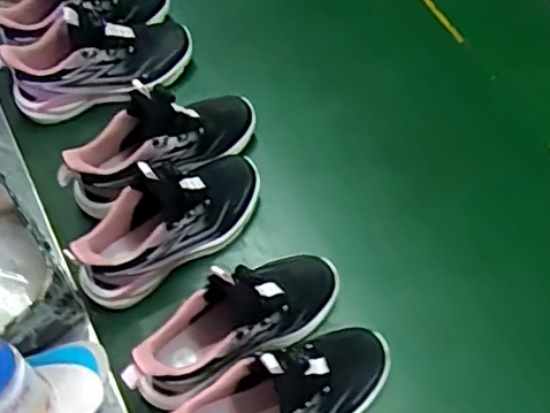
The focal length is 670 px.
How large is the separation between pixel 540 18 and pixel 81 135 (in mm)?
685

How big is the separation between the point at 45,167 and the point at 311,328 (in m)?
0.42

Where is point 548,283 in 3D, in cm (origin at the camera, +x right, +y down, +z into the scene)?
(33.0, 9.3, 82.5)

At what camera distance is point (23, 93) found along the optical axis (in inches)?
33.67

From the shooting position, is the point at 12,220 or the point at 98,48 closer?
the point at 12,220

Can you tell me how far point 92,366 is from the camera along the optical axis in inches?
27.05

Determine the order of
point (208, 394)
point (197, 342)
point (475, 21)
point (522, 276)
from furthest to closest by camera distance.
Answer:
1. point (475, 21)
2. point (522, 276)
3. point (197, 342)
4. point (208, 394)

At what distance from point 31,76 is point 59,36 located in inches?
2.48

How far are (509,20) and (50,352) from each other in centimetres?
79.3

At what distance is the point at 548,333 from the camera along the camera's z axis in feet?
2.70

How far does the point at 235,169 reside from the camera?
0.83 metres

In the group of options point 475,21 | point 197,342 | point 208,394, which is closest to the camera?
point 208,394

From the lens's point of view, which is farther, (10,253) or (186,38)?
(186,38)

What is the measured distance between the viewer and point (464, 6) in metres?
1.02

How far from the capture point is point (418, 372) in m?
0.84

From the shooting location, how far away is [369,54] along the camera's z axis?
1088mm

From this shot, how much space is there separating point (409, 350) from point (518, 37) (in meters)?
0.49

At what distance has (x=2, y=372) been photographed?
536mm

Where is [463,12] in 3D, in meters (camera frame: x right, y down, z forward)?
(0.279, -0.288, 1.012)

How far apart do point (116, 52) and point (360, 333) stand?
1.519 ft

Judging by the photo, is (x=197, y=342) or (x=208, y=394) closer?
(x=208, y=394)

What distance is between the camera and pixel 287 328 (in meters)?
0.73

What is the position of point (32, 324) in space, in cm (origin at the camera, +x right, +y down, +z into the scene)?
(-22.9, 11.2, 62.8)
